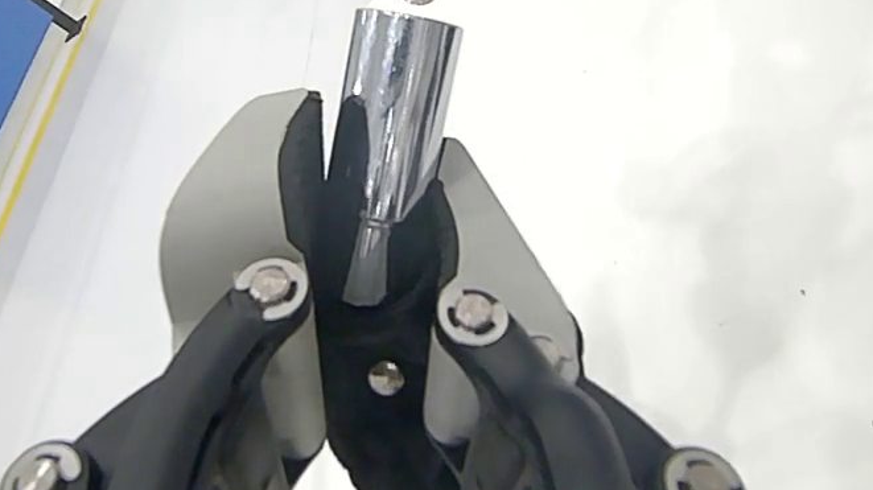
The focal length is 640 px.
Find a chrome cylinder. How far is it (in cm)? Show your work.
Pixel: (398, 73)
Edge pixels: (359, 303), (410, 15)
Span in pixels = sqrt((410 - 359)^2 + (303 - 15)^2) = 292 px
True span: about 5.1 cm
Depth = focal length * true span / span in pixels = 640 * 5.1 / 292 = 11.2 cm
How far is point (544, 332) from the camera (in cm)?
8.9
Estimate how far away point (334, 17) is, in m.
1.949
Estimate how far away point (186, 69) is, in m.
2.395
